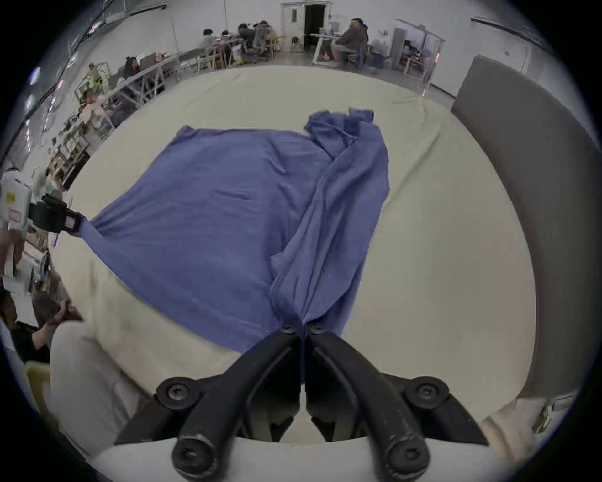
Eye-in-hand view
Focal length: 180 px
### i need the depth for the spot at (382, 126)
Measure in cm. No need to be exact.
39 cm.

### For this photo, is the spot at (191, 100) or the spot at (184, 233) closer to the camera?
The spot at (184, 233).

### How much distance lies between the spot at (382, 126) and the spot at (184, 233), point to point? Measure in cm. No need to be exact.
52 cm.

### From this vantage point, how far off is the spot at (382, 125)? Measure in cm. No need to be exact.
39 cm.

